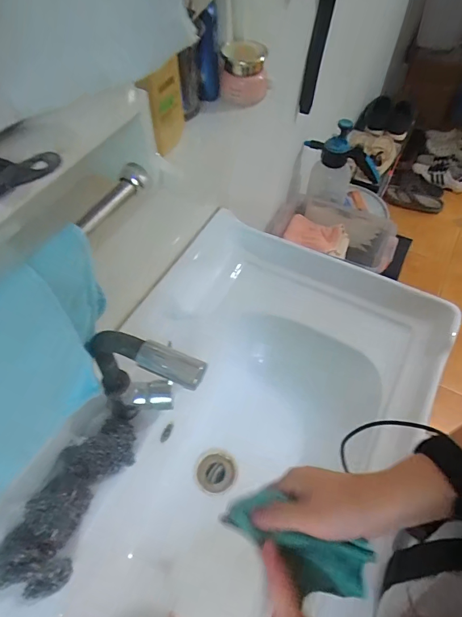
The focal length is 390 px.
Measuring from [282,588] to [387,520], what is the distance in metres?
0.094

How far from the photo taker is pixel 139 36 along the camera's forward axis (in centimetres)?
25.8

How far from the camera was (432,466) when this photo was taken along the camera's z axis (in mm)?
312

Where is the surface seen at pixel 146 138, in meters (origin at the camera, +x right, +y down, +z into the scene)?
(-0.075, -0.150, 0.347)

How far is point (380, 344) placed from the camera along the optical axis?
672 mm

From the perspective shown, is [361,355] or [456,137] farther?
[456,137]

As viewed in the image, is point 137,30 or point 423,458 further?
point 423,458

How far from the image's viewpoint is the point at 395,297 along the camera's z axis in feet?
2.204

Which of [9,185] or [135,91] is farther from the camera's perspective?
[135,91]

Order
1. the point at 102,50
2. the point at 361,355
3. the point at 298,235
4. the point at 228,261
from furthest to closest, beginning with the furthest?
the point at 298,235
the point at 228,261
the point at 361,355
the point at 102,50

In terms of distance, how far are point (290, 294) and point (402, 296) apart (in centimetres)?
19.3

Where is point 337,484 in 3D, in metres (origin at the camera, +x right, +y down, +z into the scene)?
(0.088, 0.145, 0.324)

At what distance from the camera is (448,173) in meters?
1.686

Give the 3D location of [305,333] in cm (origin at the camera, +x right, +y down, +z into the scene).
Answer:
(13.0, 4.4, 68.8)

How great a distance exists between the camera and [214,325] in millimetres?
681

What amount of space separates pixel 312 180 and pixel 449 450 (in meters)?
0.986

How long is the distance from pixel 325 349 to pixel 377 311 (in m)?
0.114

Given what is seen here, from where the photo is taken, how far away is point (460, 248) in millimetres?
1570

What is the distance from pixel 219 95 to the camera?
18.20 inches

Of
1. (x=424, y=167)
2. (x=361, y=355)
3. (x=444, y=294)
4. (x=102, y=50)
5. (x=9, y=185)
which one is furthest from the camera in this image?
(x=424, y=167)

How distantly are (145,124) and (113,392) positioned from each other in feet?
1.102

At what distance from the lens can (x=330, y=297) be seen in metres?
0.715

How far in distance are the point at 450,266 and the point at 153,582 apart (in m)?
1.514
